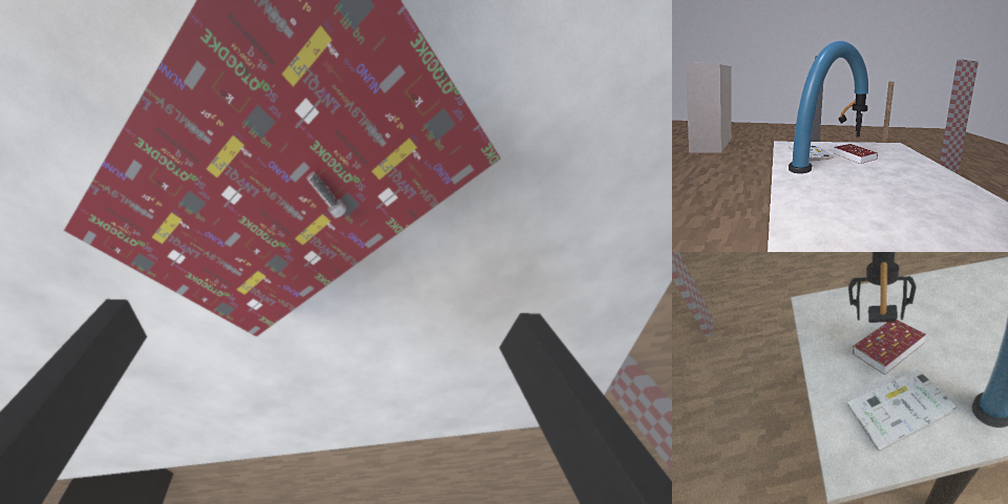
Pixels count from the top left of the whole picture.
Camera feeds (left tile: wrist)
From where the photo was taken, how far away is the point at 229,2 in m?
0.10

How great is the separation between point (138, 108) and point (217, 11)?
49 mm

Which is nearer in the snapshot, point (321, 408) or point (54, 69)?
point (54, 69)

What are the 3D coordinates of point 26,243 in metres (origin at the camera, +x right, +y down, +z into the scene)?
(-0.202, -0.006, 0.192)

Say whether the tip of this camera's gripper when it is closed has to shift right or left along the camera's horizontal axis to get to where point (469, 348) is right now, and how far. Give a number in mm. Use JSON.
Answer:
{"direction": "right", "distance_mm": 124}

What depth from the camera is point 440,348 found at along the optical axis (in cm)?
26.6

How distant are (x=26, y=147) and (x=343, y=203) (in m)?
0.17

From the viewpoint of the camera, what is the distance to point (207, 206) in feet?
0.47

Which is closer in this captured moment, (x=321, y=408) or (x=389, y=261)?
(x=389, y=261)

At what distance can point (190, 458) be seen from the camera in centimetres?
41.2

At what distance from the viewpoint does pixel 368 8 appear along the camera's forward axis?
0.10 m

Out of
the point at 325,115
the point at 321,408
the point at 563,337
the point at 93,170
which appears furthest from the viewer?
the point at 321,408

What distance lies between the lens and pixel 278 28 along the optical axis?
0.334 ft

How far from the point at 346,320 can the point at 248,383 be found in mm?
136

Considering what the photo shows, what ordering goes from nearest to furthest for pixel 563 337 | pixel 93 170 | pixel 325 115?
1. pixel 325 115
2. pixel 93 170
3. pixel 563 337

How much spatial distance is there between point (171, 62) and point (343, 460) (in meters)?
2.83

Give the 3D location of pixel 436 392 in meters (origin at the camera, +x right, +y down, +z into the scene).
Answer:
(0.107, 0.148, 0.311)

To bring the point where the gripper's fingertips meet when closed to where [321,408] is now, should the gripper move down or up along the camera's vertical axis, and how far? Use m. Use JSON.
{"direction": "down", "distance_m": 0.155}

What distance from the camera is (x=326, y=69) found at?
0.11 m

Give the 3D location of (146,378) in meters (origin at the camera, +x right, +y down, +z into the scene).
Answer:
(-0.186, 0.124, 0.289)

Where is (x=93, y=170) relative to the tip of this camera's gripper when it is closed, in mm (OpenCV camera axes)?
(-133, -67, 78)

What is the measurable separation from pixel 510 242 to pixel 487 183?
50mm

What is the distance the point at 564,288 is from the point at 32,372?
0.47 metres

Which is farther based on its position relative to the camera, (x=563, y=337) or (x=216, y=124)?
(x=563, y=337)

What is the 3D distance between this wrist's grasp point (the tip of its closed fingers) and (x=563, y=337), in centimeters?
27.1

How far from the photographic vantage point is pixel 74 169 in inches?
6.43

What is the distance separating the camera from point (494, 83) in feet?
0.46
